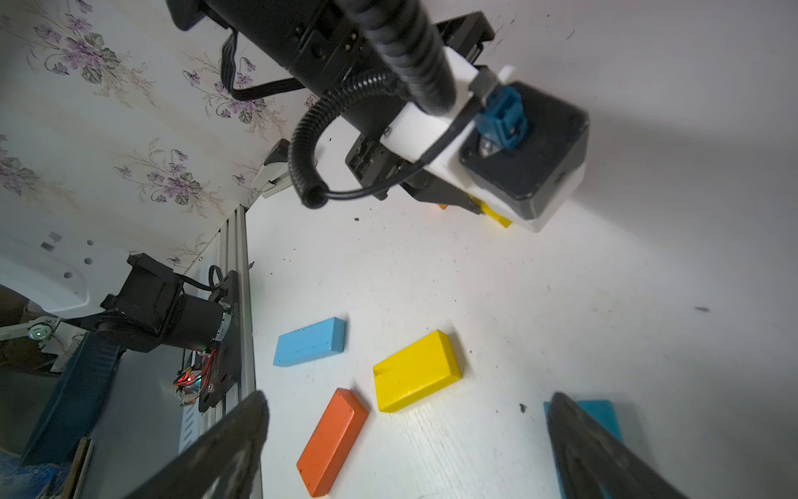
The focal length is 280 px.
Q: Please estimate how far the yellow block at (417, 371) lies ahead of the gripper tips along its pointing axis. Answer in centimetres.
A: 7.3cm.
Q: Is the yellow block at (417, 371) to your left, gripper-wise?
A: No.
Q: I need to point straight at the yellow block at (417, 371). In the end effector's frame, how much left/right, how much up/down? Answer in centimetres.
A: 1.0cm to the right, 6.7cm down.
